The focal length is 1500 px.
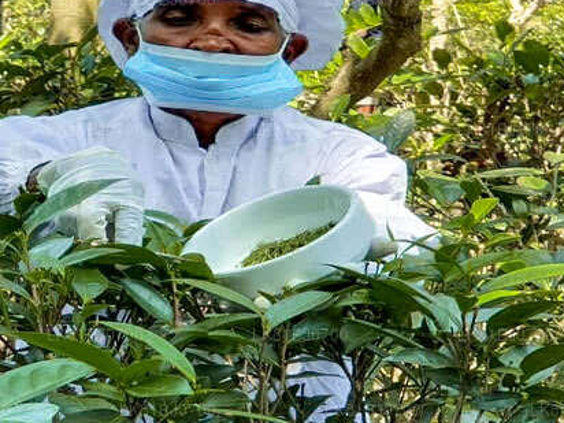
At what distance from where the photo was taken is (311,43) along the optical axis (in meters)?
2.67

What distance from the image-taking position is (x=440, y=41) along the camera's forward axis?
41.2ft

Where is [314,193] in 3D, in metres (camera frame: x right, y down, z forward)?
(0.03, -0.02, 1.69)

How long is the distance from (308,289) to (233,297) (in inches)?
7.0

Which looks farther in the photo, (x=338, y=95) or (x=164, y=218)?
(x=338, y=95)

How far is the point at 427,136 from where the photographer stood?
5.89 meters

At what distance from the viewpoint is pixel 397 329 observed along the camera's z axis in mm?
1429

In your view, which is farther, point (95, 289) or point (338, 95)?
point (338, 95)

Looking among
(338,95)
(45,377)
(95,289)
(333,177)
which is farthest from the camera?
(338,95)

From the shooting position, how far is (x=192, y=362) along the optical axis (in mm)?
1358

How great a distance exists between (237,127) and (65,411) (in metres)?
1.41

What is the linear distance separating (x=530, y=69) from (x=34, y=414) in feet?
11.2

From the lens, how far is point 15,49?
3569 mm

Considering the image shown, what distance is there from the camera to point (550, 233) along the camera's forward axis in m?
3.46

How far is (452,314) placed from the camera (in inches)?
52.1

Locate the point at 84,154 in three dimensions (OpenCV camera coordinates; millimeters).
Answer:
(-251, -73, 1899)

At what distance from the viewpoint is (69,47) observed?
334 centimetres

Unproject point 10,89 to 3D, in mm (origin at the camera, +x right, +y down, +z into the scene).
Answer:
(-602, -271, 3296)

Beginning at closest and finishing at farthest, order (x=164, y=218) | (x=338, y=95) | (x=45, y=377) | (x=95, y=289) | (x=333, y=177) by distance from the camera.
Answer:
(x=45, y=377) → (x=95, y=289) → (x=164, y=218) → (x=333, y=177) → (x=338, y=95)

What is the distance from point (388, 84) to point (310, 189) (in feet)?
10.1

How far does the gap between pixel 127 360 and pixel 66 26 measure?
263 centimetres

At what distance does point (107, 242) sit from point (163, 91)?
0.94 metres

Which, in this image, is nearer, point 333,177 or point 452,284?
point 452,284
